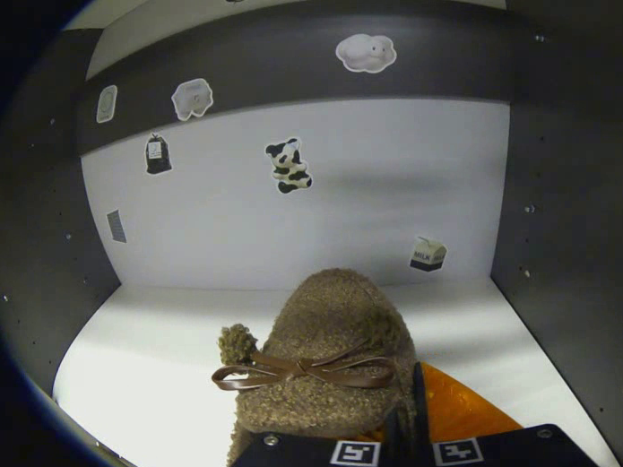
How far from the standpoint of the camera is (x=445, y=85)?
0.629 feet

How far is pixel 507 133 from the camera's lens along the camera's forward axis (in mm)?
200

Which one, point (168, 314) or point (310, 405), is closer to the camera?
point (310, 405)

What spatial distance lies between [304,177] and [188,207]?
13.4 cm

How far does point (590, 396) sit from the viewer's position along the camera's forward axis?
8.6 cm

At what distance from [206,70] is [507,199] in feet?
1.065

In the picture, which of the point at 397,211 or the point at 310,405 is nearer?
the point at 310,405

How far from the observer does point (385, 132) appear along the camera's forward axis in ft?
0.730

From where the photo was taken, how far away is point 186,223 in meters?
0.297

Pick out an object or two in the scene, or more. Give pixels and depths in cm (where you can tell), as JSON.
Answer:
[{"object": "brown fuzzy shoe", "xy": [328, 339], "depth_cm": 13.8}, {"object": "white shelf", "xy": [158, 366]}]

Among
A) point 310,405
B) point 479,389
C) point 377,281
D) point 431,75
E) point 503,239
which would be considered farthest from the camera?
point 377,281

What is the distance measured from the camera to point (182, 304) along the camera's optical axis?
1.071 ft

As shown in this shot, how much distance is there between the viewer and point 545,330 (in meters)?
0.158

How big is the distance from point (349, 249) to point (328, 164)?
0.099 metres

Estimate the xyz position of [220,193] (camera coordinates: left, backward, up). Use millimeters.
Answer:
(93, -274, 44)

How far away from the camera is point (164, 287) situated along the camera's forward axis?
354mm

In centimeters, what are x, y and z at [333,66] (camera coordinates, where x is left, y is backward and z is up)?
(-0.7, -20.1, 15.6)

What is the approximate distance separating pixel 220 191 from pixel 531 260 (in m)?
0.296
